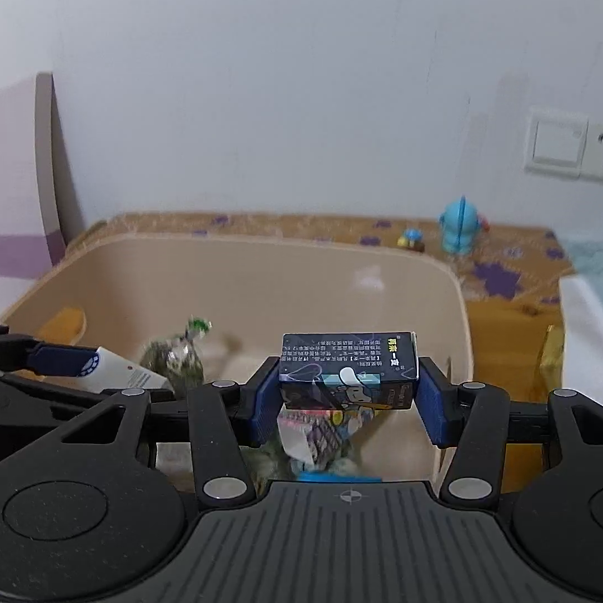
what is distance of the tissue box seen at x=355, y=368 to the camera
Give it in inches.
5.2 inches
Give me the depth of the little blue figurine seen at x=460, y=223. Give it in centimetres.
48.8 centimetres
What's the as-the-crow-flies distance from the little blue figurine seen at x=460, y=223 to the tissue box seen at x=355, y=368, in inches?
15.4 inches
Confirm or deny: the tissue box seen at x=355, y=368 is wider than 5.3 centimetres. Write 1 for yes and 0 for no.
0
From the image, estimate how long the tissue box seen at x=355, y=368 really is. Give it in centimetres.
4.5 centimetres
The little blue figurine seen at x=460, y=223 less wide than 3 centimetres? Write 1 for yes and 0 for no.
0
